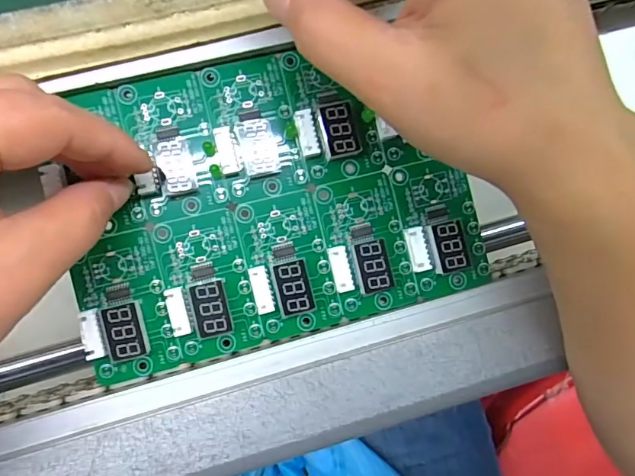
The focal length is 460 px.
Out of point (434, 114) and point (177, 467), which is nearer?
point (434, 114)

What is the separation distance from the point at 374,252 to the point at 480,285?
0.05 meters

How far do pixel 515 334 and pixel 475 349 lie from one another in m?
0.02

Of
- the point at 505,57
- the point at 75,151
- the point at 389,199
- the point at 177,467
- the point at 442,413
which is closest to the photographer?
the point at 505,57

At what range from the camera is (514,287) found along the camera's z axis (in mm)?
212

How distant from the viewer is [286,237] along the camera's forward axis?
206 millimetres

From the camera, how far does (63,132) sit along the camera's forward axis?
138mm

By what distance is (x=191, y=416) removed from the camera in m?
0.18

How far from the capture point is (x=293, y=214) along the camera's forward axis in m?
0.21

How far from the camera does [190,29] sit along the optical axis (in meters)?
0.19

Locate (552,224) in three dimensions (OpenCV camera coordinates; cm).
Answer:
(7.8, -0.4, 15.5)

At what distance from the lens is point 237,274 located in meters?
0.20

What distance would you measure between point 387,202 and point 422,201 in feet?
0.06

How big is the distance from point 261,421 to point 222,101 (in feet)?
0.46

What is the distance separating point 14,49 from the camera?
18.1 cm

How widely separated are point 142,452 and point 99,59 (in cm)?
16.2

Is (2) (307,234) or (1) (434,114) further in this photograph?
(2) (307,234)

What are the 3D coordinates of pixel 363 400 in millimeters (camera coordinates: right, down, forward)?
(20, 69, 196)

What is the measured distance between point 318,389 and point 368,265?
5.7cm

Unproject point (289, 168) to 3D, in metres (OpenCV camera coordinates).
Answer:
(-0.013, -0.031, 0.208)

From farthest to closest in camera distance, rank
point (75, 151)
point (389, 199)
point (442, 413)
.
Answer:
point (442, 413)
point (389, 199)
point (75, 151)

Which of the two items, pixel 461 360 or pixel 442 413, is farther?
pixel 442 413

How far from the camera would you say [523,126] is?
133 mm
